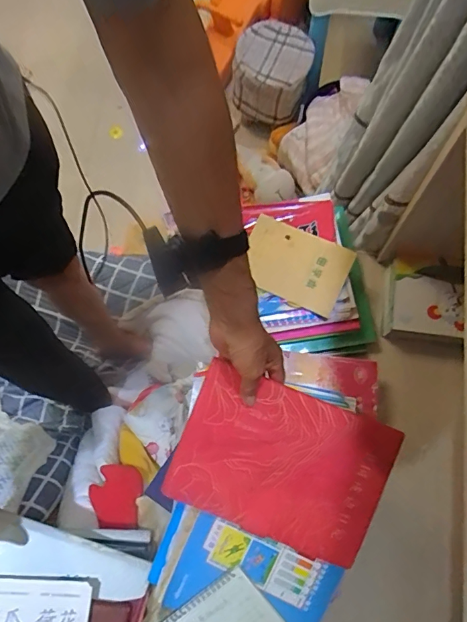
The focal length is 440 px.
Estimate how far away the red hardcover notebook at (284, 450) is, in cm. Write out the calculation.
Edge pixels: (184, 428), (379, 502)
True span ≈ 28.3 cm
Span in the image = √((379 - 184)² + (502 - 428)²) = 209 px
Distance = focal length × true span / span in the image = 440 × 28.3 / 209 = 59.6 cm
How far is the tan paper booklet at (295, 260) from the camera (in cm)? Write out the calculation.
Edge pixels: (248, 242), (346, 280)
True span ≈ 18.3 cm
Span in the image = √((346 - 248)² + (280 - 242)²) = 105 px
Distance = focal length × true span / span in the image = 440 × 18.3 / 105 = 76.7 cm
